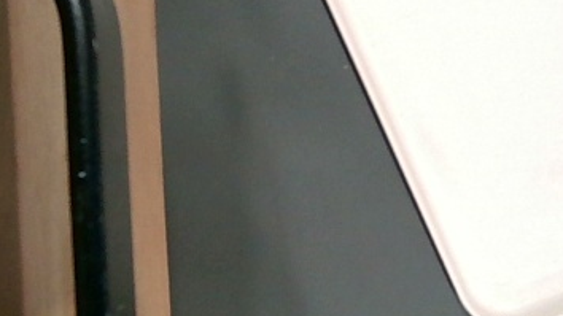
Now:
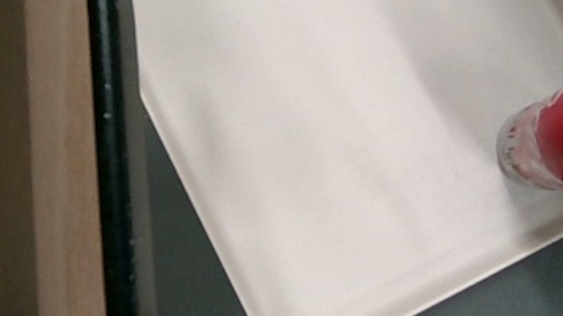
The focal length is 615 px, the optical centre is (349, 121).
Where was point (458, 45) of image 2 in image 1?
out of view
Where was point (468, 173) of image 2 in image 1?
out of view
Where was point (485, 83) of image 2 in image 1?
out of view
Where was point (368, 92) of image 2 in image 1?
out of view
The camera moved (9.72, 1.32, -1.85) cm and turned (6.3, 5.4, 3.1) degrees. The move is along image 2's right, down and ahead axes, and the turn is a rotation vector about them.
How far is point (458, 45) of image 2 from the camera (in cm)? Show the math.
Same point in image 1: out of view, so can't triangulate
Depth by eye ~ 40.6 cm
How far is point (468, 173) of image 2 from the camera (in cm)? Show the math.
Same point in image 1: out of view, so can't triangulate
Depth by eye ~ 39.9 cm
